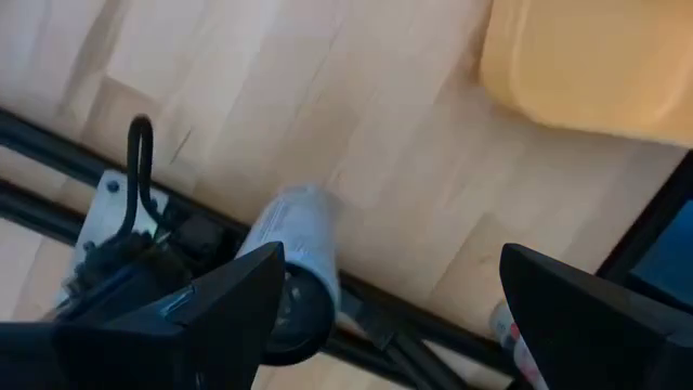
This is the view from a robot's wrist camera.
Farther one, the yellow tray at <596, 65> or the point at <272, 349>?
The yellow tray at <596, 65>.
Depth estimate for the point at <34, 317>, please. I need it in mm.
314 mm.
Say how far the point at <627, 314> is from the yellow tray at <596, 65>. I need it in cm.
30.7 cm.
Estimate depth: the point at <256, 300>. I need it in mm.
85 mm.
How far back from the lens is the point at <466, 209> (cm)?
31.8 cm.
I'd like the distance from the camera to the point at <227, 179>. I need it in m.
0.296 m.
